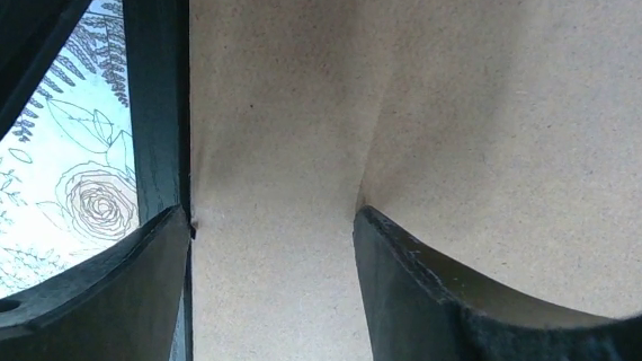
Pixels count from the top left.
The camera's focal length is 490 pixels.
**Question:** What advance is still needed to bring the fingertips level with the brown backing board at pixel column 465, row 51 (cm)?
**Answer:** 2.3cm.

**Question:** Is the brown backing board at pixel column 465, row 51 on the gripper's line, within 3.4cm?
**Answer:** nope

